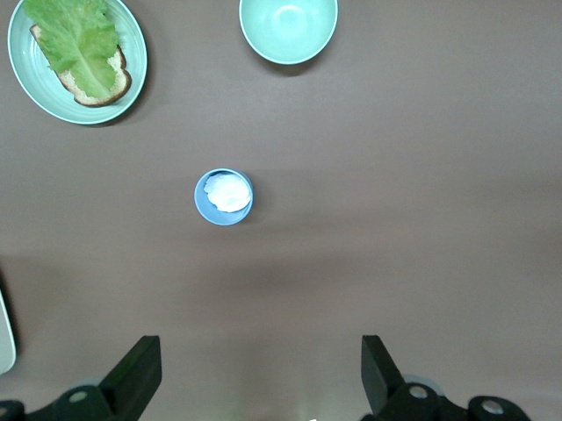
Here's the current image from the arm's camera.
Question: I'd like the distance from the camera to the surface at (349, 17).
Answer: Roughly 51.0 centimeters

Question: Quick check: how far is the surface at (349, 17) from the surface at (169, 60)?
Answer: Roughly 28.1 centimeters

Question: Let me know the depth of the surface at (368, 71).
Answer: Roughly 52.7 centimeters

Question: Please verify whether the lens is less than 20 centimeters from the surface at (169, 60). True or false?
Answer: False

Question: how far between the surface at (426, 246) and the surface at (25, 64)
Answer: Roughly 69.8 centimeters

